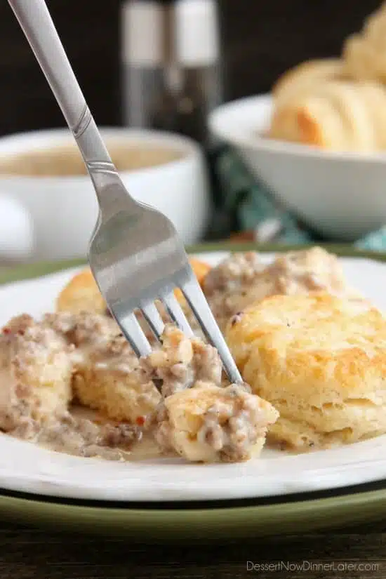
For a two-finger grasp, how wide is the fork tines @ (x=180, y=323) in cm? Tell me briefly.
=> Width-wise, the fork tines @ (x=180, y=323) comes in at 2.5 centimeters.
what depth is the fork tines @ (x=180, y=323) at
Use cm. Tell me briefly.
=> The z-distance from the camera to the fork tines @ (x=180, y=323) is 39.5 centimeters.
